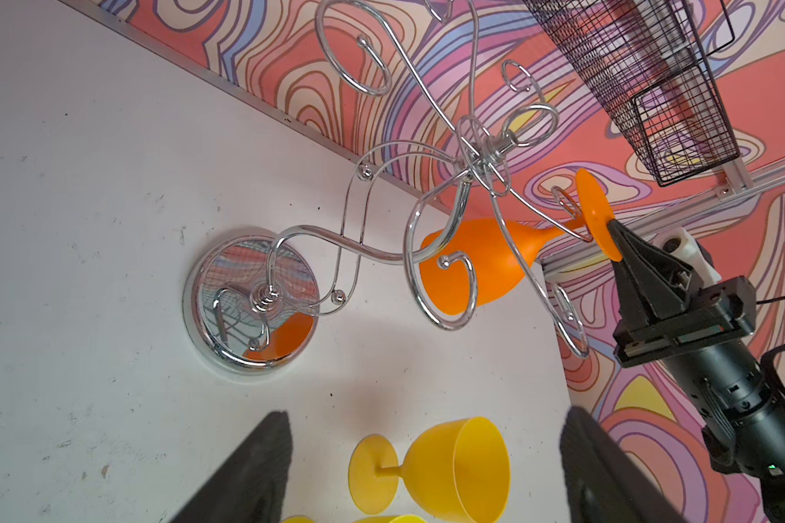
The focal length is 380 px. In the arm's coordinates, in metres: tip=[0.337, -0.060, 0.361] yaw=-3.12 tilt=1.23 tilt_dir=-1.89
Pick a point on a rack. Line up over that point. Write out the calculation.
Rack: at (254, 303)
Going straight down, the gripper lands at: (100, 495)
Offset right in the picture ≈ 0.071 m
Offset up in the picture ≈ 0.164 m
Picture right, in the arm's axes = (cos(yaw), sin(yaw)) = (cos(-3.12), sin(-3.12)) = (-1.000, -0.022)
Picture up, in the arm's axes = (-sin(yaw), cos(yaw)) = (0.022, -1.000)
Move = offset right × picture right + offset up × picture up = 0.071 × (-1.000, -0.022) + 0.164 × (0.022, -1.000) = (-0.067, -0.166) m
New position = tip + move = (0.337, -0.060) + (-0.067, -0.166) = (0.270, -0.226) m
Length of the move = √((-0.067)² + (-0.166)²) = 0.179 m
Lined up already (within 0.02 m)? 0.179 ≥ 0.02, so no
